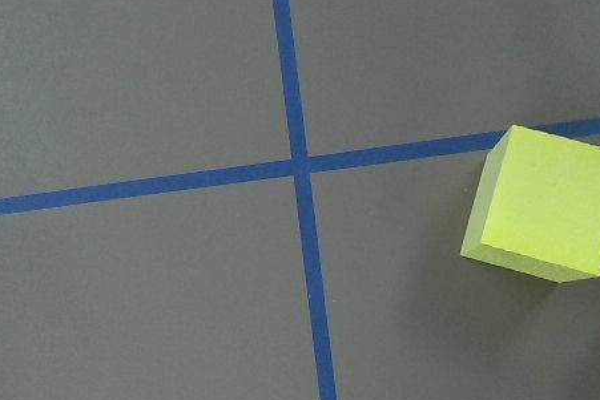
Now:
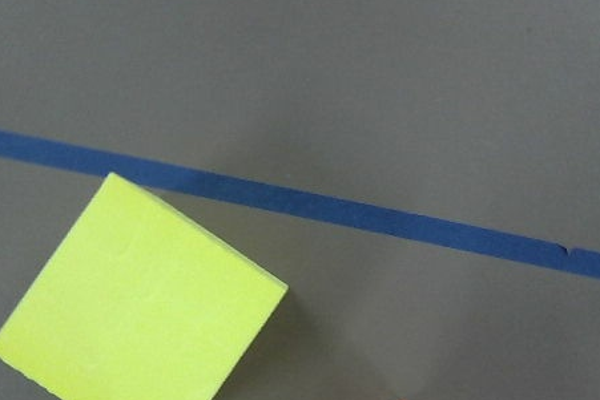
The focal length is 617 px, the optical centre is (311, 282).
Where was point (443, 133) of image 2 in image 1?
[527, 55]
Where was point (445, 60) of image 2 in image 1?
[514, 13]
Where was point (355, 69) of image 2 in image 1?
[464, 34]
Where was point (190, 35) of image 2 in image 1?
[361, 44]
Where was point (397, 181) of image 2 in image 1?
[510, 92]
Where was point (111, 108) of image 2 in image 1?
[328, 102]
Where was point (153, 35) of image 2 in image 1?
[339, 51]
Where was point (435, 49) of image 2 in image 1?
[506, 8]
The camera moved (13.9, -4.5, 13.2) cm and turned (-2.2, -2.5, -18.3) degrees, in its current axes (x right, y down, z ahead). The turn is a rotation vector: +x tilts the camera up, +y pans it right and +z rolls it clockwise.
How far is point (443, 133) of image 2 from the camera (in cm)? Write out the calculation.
Same point in image 1: (527, 55)
Lens distortion: small
Corrected for the turn = (527, 55) rotated by (2.2, 2.5, 18.3) degrees = (627, 110)
Disparity in x = 627 - 443 = 184 px
Pixels from centre = 627 - 311 = 316 px
Depth = (focal length * move right - pixels from centre * move ahead) / disparity = (617 * 13.9 - 316 * 13.2) / 184 = (8576.3 - 4171.2) / 184 = 4405.1 / 184 = 23.9 cm
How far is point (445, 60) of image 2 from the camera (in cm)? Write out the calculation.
Same point in image 1: (514, 13)
Lens distortion: small
Corrected for the turn = (514, 13) rotated by (2.2, 2.5, 18.3) degrees = (628, 64)
Disparity in x = 628 - 445 = 183 px
Pixels from centre = 628 - 311 = 317 px
Depth = (focal length * move right - pixels from centre * move ahead) / disparity = (617 * 13.9 - 317 * 13.2) / 183 = (8576.3 - 4184.4) / 183 = 4391.9 / 183 = 24.0 cm
